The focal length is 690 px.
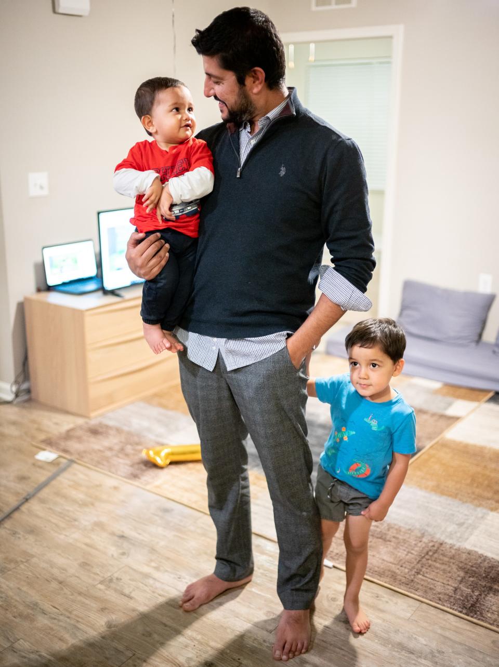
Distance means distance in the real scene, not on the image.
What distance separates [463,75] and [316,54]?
1630 mm

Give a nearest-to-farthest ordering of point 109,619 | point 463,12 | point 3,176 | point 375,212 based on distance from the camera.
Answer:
1. point 109,619
2. point 3,176
3. point 463,12
4. point 375,212

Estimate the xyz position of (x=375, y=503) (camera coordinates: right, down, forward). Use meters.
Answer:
(0.34, 0.46, 1.86)

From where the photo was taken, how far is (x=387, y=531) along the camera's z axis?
2.54 m

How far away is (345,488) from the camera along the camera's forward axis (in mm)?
1909

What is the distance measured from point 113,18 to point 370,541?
121 inches

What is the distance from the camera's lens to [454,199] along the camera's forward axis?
448 cm

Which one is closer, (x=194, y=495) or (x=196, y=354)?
(x=196, y=354)

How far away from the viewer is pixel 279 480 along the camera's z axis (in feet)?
6.03

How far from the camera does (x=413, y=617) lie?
2.09m

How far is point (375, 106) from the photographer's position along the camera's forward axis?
5.60 m

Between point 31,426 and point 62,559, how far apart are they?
1217 mm

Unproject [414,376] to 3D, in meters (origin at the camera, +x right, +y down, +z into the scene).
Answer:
(1.02, 0.27, 4.26)

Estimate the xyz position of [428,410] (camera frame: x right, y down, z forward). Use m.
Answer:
(0.96, 0.42, 3.73)

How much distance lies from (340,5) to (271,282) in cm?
357

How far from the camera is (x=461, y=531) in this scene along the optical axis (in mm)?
2564

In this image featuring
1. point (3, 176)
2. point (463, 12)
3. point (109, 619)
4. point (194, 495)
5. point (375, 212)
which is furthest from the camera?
point (375, 212)

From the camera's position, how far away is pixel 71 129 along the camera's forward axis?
12.3 ft

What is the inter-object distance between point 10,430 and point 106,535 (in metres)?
1.12

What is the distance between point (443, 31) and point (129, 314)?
2.62m

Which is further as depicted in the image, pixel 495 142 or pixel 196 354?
pixel 495 142

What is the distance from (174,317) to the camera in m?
1.86
